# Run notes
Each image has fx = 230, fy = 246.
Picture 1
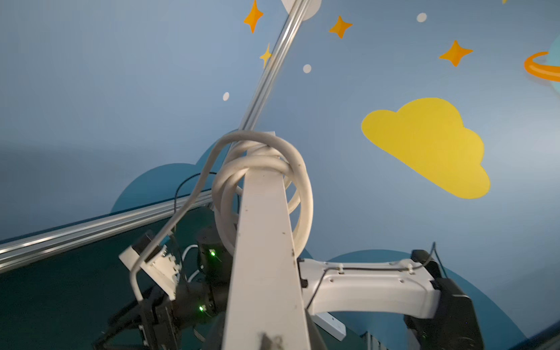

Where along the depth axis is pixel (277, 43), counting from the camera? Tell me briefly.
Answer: Somewhere near 705 mm.
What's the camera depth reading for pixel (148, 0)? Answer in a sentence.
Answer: The depth is 343 mm.
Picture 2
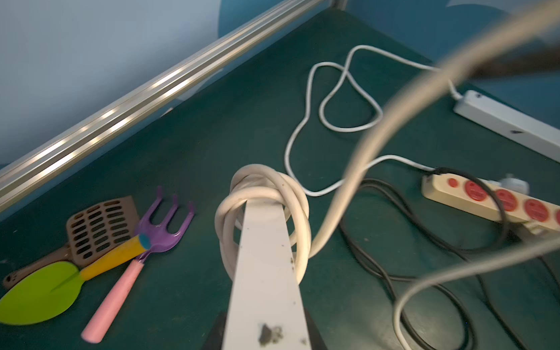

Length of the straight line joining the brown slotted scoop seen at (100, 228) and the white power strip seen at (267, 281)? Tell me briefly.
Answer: About 352 mm, straight-line.
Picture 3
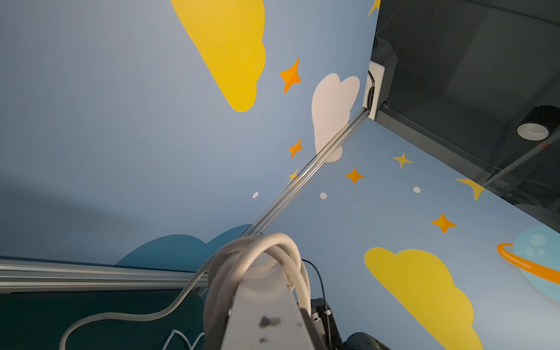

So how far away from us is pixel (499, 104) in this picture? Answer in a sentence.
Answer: The camera is 2253 mm from pixel (499, 104).
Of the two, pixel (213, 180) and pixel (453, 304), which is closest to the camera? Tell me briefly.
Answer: Pixel (213, 180), it seems.
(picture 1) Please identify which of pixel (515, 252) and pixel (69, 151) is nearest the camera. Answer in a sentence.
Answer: Pixel (69, 151) is the nearer one.
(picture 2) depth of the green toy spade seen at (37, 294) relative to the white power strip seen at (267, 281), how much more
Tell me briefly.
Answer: by 188 mm
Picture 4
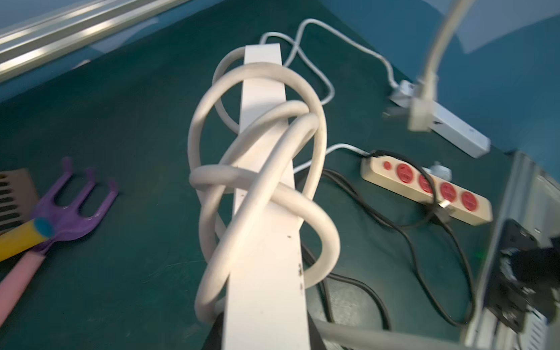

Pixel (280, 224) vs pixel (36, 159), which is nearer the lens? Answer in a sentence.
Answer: Pixel (280, 224) is closest.
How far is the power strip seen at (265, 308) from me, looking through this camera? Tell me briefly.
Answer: 68 mm from the camera.
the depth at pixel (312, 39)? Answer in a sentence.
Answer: It's about 528 mm away.
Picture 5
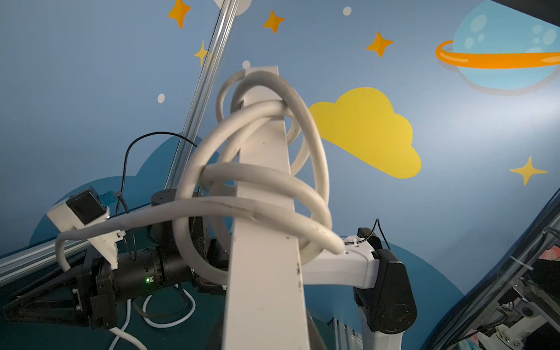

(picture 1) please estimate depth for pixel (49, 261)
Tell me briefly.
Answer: Close to 390 mm.
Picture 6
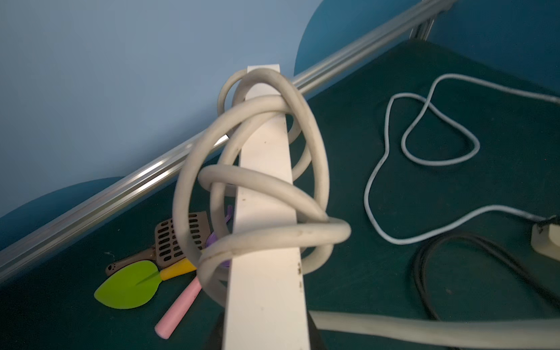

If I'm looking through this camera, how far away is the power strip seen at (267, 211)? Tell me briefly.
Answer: About 83 mm from the camera.
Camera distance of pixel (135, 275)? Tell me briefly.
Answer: Approximately 340 mm.
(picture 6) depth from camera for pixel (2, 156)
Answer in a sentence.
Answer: Its depth is about 258 mm.
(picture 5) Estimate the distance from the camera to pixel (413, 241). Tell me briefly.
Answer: Close to 703 mm.
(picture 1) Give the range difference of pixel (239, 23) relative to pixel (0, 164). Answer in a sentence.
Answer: Pixel (239, 23) is 250 mm farther back.
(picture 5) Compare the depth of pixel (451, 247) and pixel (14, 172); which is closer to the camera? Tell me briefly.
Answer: Pixel (14, 172).
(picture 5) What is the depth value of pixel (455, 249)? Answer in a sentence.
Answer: I'd say 692 mm.
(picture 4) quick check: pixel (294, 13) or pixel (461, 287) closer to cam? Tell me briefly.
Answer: Pixel (461, 287), it seems.
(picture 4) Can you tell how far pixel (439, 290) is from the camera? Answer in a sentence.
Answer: I'd say 385 mm.
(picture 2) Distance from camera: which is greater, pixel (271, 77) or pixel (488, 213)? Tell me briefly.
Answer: Pixel (271, 77), by depth.
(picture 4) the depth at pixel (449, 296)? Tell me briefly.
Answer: Around 388 mm.
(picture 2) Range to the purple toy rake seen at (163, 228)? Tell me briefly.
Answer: Approximately 325 mm.
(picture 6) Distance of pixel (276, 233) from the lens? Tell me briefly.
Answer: 75 mm, roughly.
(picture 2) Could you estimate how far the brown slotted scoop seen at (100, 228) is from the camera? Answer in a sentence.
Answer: The brown slotted scoop seen at (100, 228) sits about 308 mm away.
